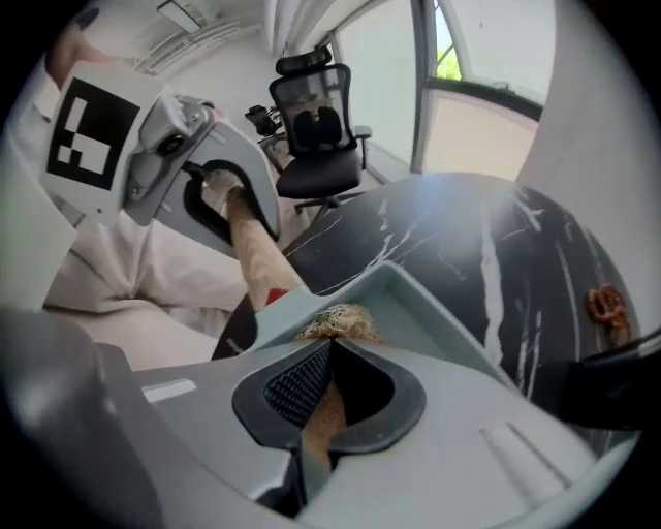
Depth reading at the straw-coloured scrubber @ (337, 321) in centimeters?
11.8 cm, roughly.
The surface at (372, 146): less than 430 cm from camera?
Yes.
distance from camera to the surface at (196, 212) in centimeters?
Somewhere near 10.5 cm.
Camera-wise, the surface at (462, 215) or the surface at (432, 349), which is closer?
the surface at (432, 349)
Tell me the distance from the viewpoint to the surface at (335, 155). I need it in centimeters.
Around 94.5 cm.
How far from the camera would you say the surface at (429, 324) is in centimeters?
It's 9.3 cm away.
